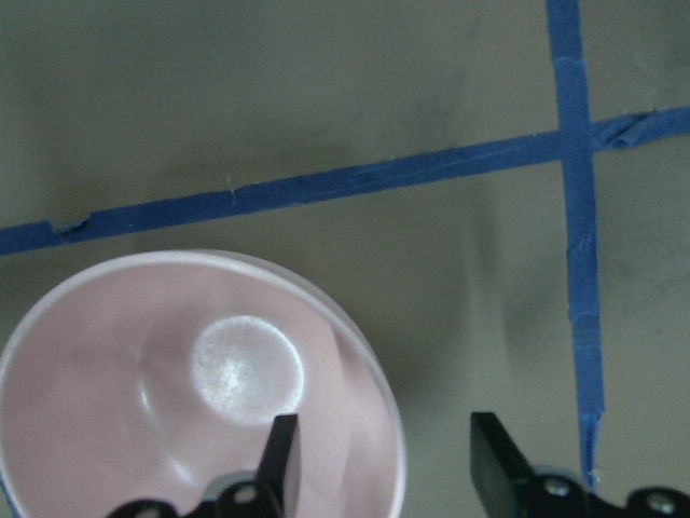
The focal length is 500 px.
How far must the end effector move forward until its tips are level with the small deep pink bowl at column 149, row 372?
Options: 3 centimeters | 11 centimeters | 6 centimeters
=> 3 centimeters
How far should the hand move laterally to line up with the small deep pink bowl?
Options: 9 centimeters left | 9 centimeters right
=> 9 centimeters left
Give the up/down error between the gripper's forward axis and the small deep pink bowl, measured in the wrist camera view. No need to be exact.
=> 1 centimeter up.
